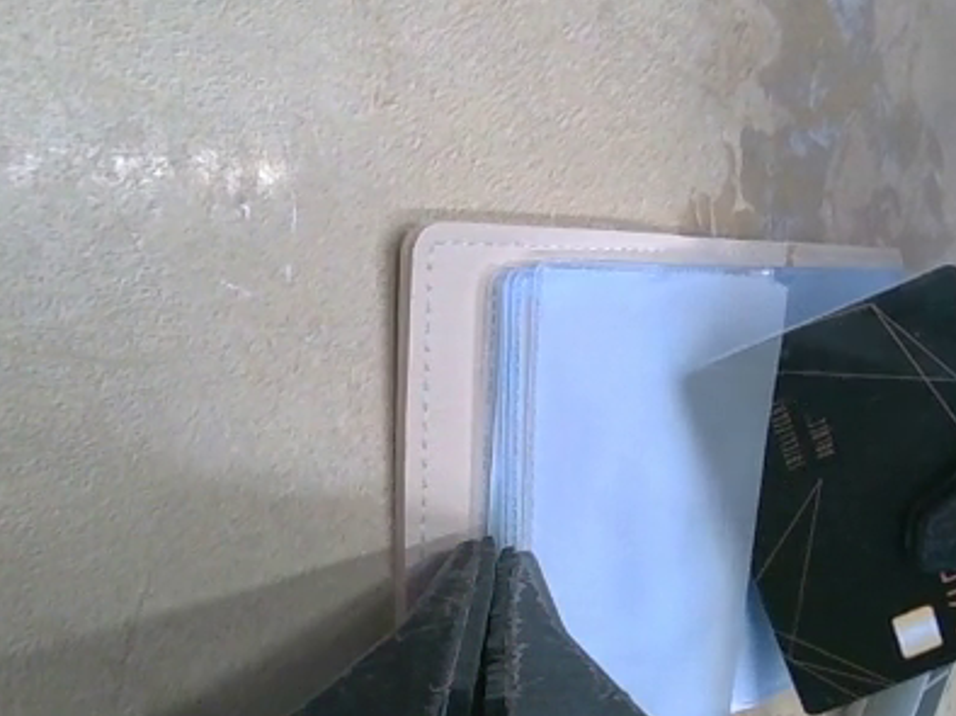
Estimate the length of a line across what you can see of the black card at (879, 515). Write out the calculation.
Actual span ≈ 7.3 cm
Opposite edges: (832, 317), (918, 674)
Apparent span = sqrt((918 - 832)^2 + (674 - 317)^2) = 367 px
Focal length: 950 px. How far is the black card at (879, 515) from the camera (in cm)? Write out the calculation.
Depth = focal length * actual span / apparent span = 950 * 7.3 / 367 = 18.9 cm
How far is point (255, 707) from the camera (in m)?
0.129
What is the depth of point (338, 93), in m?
0.128
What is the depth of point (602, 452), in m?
0.164
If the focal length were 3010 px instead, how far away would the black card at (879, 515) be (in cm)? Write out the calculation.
Depth = focal length * actual span / apparent span = 3010 * 7.3 / 367 = 59.9 cm
